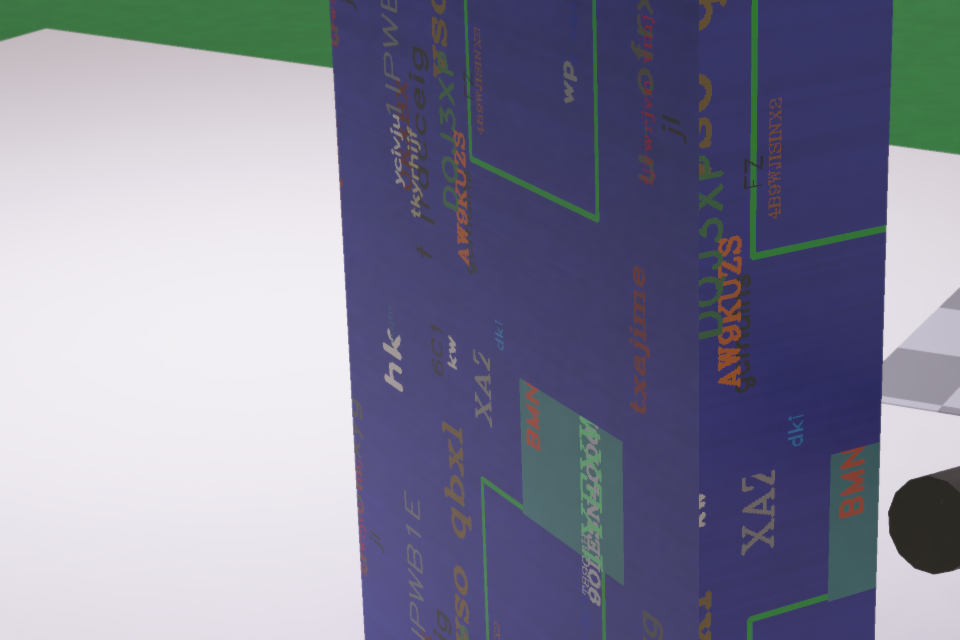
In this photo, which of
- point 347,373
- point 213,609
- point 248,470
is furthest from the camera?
point 347,373

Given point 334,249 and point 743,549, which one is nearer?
point 743,549

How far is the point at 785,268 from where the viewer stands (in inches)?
20.71

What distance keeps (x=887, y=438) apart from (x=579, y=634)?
326 millimetres

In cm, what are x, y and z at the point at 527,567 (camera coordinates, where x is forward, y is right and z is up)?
(62.0, 1.3, -6.6)

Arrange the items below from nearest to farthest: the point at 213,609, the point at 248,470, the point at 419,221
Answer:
the point at 419,221 < the point at 213,609 < the point at 248,470

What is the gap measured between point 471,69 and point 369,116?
0.224ft

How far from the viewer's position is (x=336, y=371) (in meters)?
0.983

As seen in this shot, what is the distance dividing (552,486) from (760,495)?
73 mm

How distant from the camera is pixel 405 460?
67.9 centimetres

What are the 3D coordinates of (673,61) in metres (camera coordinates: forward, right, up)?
(0.507, 0.043, 0.057)

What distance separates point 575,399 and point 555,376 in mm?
10

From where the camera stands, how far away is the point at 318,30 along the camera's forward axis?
5318 millimetres

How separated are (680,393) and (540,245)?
0.067 m

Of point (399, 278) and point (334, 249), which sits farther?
point (334, 249)

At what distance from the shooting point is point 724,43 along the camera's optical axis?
1.641 ft

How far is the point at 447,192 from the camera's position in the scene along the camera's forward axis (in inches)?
24.41

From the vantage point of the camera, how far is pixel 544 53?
1.831 feet

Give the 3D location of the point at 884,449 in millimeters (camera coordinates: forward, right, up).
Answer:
(886, 155, -50)

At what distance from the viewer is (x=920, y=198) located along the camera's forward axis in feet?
3.902

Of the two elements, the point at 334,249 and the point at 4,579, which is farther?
the point at 334,249

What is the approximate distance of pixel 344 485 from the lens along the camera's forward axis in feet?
2.856

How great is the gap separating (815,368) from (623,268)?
51 mm
